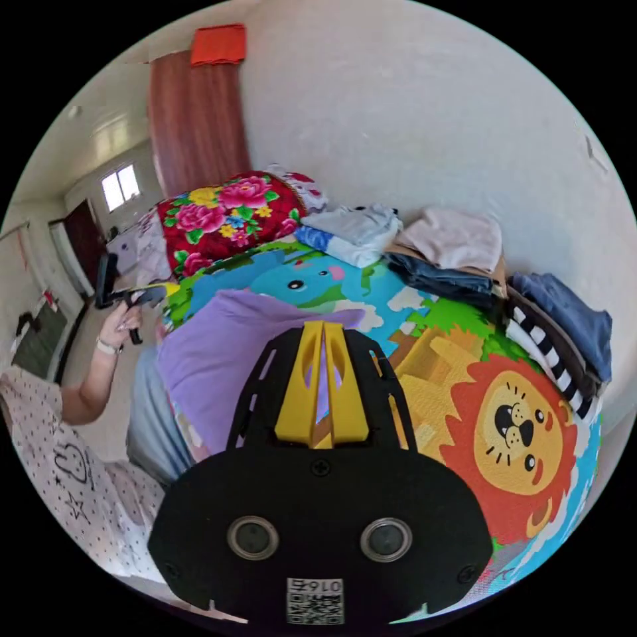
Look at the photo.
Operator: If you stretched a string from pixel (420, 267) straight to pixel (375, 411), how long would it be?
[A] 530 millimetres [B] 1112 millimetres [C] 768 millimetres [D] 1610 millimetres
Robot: [A]
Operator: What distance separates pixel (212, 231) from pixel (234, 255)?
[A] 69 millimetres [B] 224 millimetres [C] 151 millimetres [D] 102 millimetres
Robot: [C]
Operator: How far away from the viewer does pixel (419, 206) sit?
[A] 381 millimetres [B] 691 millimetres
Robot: [B]
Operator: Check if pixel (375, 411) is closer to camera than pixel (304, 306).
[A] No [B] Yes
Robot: [B]
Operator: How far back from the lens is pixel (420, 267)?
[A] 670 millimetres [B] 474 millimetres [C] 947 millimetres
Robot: [B]
